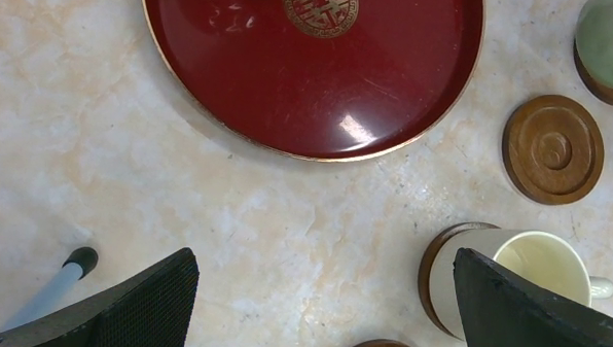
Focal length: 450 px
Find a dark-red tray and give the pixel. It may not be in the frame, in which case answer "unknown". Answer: (x=293, y=90)
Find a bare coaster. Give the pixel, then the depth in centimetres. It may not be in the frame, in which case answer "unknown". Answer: (x=552, y=149), 43 centimetres
